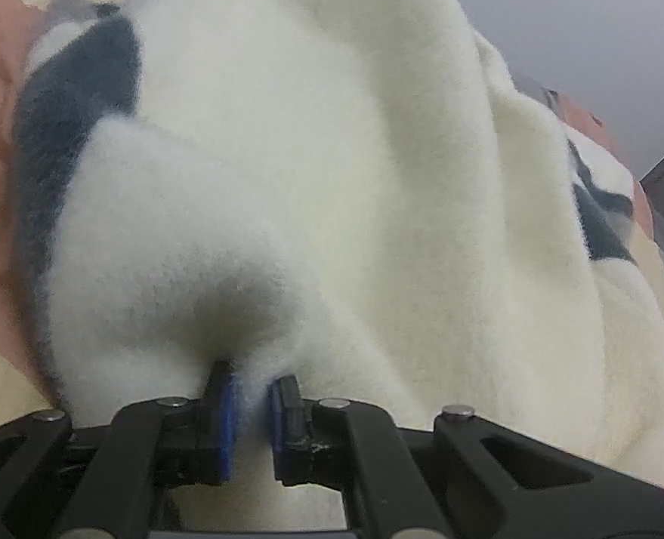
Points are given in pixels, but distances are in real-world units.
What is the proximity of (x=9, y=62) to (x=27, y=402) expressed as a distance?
15.4 cm

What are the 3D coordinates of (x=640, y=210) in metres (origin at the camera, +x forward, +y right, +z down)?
(0.722, 0.447, -0.080)

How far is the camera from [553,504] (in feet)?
0.230

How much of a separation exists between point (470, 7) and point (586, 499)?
180.3 centimetres

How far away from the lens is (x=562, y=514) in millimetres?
68

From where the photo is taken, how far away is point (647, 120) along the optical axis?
174.8cm

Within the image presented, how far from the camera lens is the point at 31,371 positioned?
0.146m

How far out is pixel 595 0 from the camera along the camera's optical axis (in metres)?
1.521

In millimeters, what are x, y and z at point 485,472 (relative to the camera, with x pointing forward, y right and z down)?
(80, 24, 31)

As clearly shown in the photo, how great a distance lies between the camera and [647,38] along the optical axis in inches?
61.50

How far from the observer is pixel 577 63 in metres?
1.667

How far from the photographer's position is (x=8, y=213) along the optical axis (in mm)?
172
